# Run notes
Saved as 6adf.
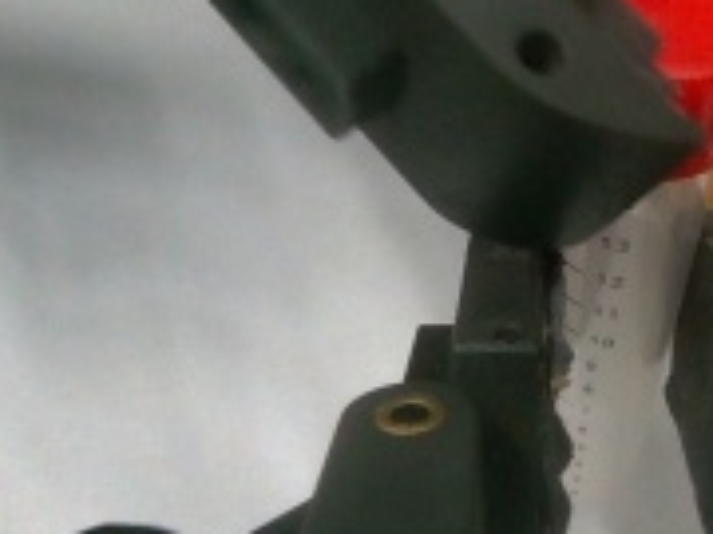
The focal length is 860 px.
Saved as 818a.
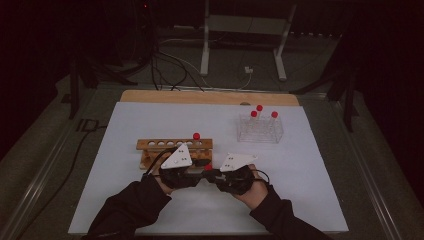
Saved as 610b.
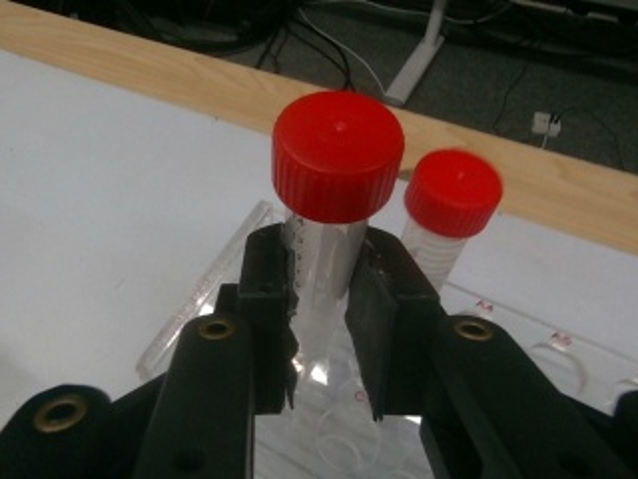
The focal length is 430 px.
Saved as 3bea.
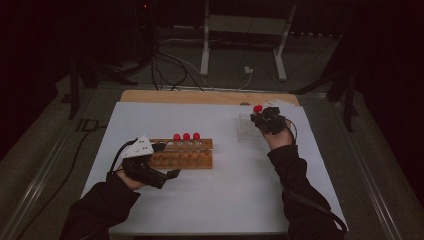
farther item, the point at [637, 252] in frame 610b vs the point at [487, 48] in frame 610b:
the point at [487, 48] in frame 610b
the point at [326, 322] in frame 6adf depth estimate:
232 mm
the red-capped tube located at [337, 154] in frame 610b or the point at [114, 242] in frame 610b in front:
the red-capped tube located at [337, 154] in frame 610b
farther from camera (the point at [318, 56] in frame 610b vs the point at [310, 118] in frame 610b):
the point at [318, 56] in frame 610b
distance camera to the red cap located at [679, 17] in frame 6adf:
58 mm
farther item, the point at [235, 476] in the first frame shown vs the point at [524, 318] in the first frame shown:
the point at [235, 476] in the first frame shown
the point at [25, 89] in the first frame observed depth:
301 mm
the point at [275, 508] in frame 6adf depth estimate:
206 mm
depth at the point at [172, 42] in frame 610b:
1404 mm
